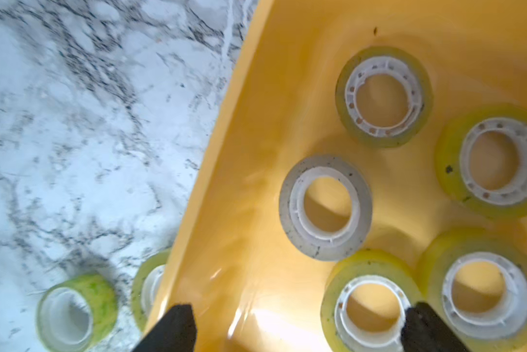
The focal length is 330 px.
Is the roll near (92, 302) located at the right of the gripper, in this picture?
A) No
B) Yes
A)
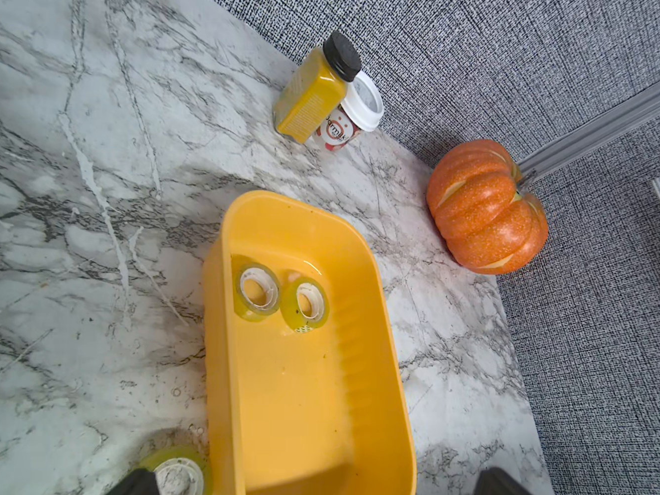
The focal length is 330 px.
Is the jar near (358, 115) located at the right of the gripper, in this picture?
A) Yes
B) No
A)
